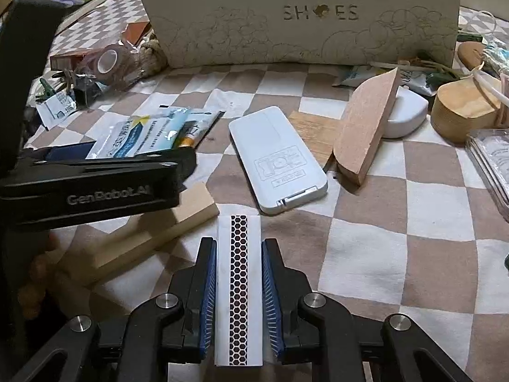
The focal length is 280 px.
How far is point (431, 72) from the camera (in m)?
0.18
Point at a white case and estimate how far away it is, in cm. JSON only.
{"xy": [286, 176], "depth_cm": 15.1}
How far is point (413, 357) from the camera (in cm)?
5.0
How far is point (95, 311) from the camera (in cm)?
13.0
